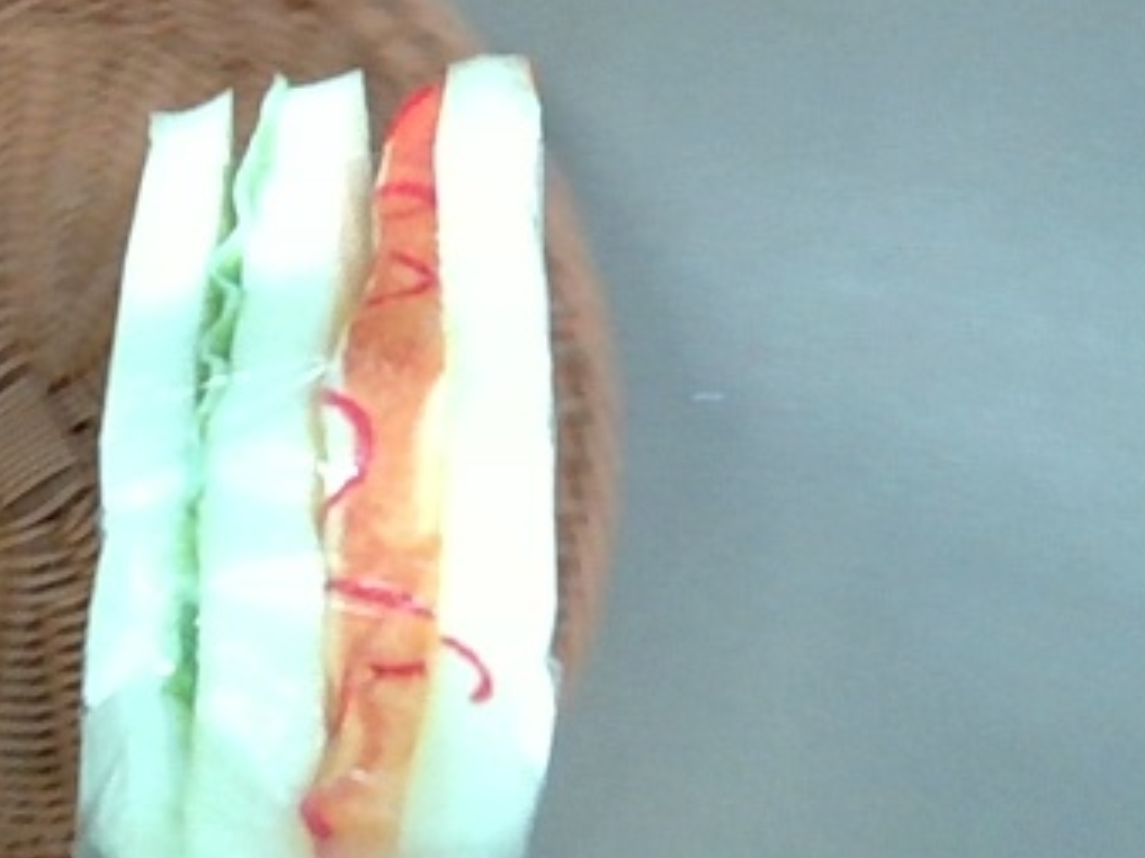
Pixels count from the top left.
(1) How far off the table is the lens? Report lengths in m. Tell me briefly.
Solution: The camera is 0.345 m above the table.
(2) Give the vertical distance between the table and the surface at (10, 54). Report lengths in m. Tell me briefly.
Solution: Measured up from the table, the surface at (10, 54) is at 0.017 m.
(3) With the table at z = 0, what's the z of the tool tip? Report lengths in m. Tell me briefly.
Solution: To bring its tips level with the table, the hand must descend 0.185 m.
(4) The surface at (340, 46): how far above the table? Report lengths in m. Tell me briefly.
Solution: Measured up from the table, the surface at (340, 46) is at 0.048 m.
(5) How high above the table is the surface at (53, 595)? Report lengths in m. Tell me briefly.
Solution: Measured up from the table, the surface at (53, 595) is at 0.018 m.
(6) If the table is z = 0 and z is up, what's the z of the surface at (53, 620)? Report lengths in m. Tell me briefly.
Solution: The surface at (53, 620) is 0.018 m above the table.
